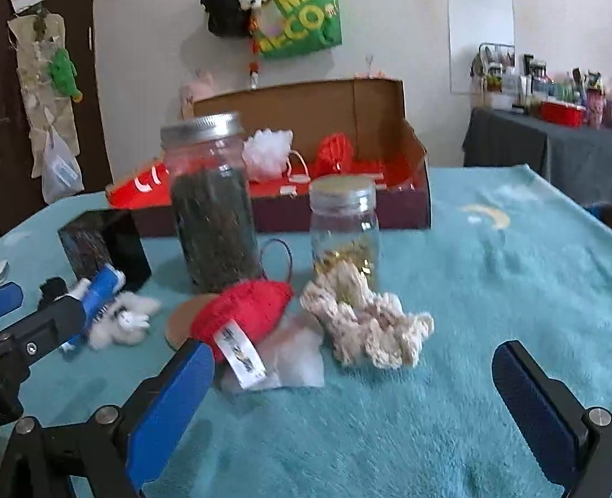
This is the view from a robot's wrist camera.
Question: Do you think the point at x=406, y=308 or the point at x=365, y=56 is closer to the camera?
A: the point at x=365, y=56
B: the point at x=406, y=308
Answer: B: the point at x=406, y=308

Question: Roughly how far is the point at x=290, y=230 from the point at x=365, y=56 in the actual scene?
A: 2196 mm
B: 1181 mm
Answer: B: 1181 mm

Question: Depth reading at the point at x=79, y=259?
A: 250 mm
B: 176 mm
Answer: A: 250 mm

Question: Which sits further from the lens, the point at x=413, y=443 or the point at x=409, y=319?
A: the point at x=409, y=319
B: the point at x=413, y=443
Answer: A: the point at x=409, y=319

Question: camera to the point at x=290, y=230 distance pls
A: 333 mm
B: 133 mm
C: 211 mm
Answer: A: 333 mm

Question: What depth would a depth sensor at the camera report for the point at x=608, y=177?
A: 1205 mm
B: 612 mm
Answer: B: 612 mm

